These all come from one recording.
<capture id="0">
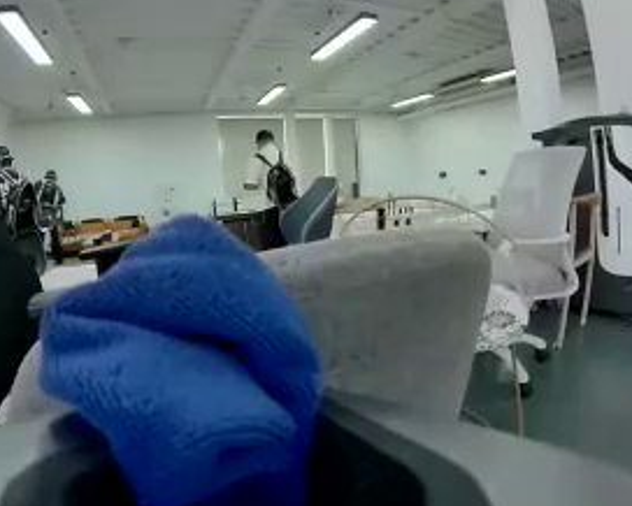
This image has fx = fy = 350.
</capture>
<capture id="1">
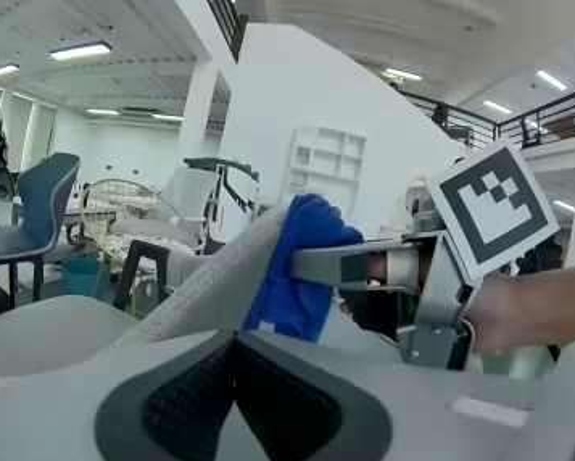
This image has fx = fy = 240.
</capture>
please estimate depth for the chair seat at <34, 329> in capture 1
Approximately 30.9 cm.
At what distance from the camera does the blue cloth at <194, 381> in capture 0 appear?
Approximately 7.3 cm.
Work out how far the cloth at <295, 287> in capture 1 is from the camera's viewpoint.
Approximately 21.2 cm.
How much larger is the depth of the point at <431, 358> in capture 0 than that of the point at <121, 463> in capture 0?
Approximately 10.2 cm.
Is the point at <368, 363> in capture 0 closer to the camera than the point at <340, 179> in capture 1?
Yes.
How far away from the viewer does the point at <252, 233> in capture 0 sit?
Approximately 397.0 cm.
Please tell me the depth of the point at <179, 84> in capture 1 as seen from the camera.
Approximately 367.5 cm.
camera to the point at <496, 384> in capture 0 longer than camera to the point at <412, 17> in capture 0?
No.
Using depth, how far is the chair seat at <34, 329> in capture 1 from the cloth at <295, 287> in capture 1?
Approximately 53.5 cm.
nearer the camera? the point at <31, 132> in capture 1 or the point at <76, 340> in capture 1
The point at <76, 340> in capture 1.
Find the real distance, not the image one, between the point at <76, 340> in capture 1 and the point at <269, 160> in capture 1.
Approximately 325.1 cm.
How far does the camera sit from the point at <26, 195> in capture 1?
Approximately 67.6 cm.
